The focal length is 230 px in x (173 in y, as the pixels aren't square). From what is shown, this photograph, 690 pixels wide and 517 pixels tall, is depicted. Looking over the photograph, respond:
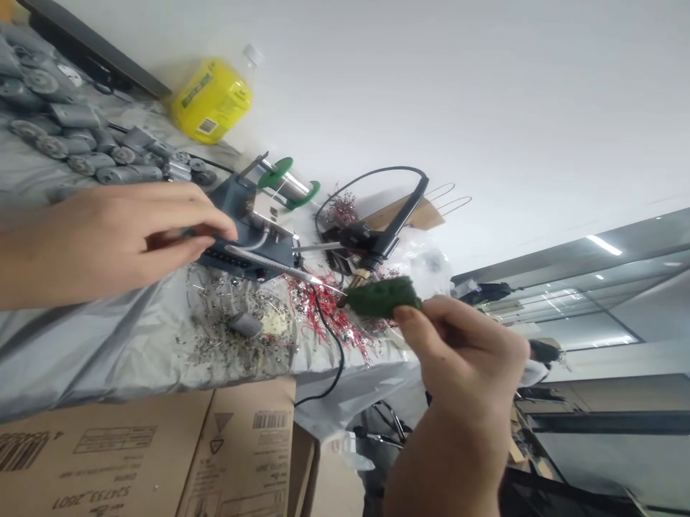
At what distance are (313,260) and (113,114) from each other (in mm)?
422

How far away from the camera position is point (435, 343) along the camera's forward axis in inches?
6.74

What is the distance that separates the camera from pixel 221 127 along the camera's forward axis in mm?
379

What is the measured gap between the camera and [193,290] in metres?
0.214

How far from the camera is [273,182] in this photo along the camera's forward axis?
0.315 metres

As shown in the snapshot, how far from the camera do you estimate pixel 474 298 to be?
1904 millimetres

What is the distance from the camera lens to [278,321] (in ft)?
0.958

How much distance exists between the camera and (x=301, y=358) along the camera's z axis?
11.15 inches

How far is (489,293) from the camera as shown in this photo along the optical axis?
73.38 inches

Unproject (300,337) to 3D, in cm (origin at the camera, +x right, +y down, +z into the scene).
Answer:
(-6.1, 14.3, 30.5)

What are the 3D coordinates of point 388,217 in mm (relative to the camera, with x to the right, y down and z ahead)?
(130, -172, 759)

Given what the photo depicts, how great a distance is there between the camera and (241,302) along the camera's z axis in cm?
25.5

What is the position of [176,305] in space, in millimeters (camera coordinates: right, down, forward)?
(-159, 60, 190)

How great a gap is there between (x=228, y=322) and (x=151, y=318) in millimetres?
75

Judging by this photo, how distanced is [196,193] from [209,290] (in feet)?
0.480

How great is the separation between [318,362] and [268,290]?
14.4cm

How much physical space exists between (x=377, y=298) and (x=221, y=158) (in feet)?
1.547
